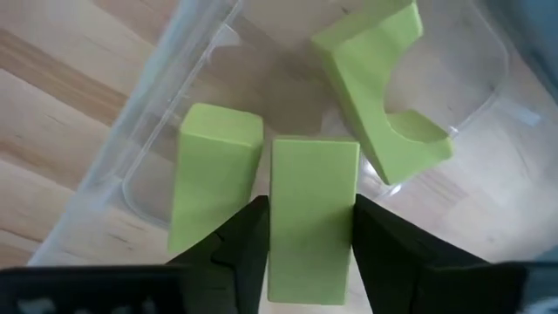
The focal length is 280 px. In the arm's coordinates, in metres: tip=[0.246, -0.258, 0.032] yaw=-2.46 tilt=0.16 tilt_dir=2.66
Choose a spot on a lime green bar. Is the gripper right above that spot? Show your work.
Lime green bar: pixel (311, 217)
Going straight down, the gripper lands at: (312, 205)
Gap right in the picture ≈ -0.002 m
Gap up in the picture ≈ 0.003 m
Picture right, in the arm's axes = (cos(yaw), sin(yaw)) = (cos(-2.46), sin(-2.46)) = (-0.777, -0.630)
Picture up, in the arm's axes = (-sin(yaw), cos(yaw)) = (0.630, -0.777)
Move = gap right × picture right + gap up × picture up = -0.002 × (-0.777, -0.630) + 0.003 × (0.630, -0.777) = (0.003, -0.001) m
Goal = tip + move = (0.246, -0.258) + (0.003, -0.001) = (0.249, -0.259) m
Distance to move = √(0.003² + (-0.001)²) = 0.003 m
Lined up (within 0.02 m)? 0.003 < 0.02, so yes
